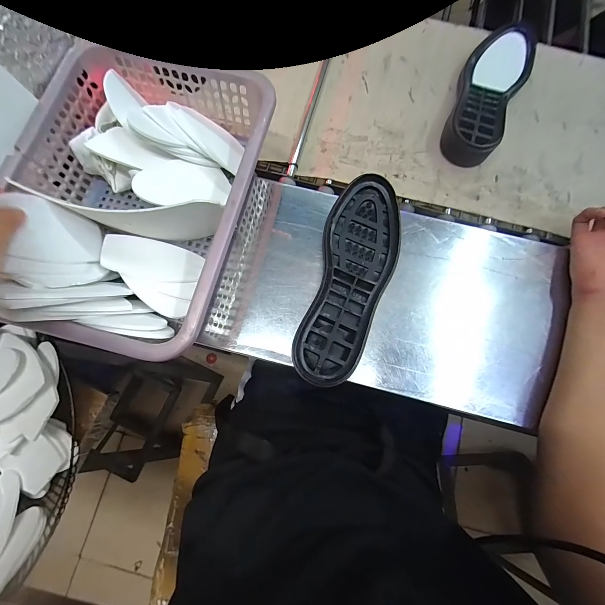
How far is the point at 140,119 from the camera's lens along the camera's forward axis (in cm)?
29.7

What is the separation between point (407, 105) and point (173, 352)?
1.576 ft

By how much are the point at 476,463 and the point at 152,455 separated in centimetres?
101.9

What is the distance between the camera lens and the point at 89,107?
33.2 centimetres

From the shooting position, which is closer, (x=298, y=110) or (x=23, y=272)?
(x=23, y=272)

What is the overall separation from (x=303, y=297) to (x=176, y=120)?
0.832 ft

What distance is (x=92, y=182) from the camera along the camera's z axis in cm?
35.3

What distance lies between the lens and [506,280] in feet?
1.116

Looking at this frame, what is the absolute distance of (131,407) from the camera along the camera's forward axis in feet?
3.405

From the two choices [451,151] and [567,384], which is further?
[451,151]

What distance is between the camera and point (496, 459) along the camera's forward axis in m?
0.894

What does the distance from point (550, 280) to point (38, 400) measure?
64.2cm

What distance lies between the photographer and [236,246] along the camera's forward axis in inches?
14.09

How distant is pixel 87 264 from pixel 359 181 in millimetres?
314

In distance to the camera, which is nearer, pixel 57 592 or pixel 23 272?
pixel 23 272

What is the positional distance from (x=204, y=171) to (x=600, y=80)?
1.903 ft

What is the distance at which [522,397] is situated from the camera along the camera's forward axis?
311 millimetres

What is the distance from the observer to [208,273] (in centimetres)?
26.0

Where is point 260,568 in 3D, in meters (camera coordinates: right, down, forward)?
(-0.032, 0.204, 0.213)

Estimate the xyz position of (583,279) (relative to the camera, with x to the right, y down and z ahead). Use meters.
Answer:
(0.315, -0.026, 0.310)

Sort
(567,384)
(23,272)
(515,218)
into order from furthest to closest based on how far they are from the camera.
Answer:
(515,218) → (567,384) → (23,272)

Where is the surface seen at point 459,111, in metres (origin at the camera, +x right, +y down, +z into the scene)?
(0.223, -0.270, 0.392)

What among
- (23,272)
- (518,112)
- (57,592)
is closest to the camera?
(23,272)
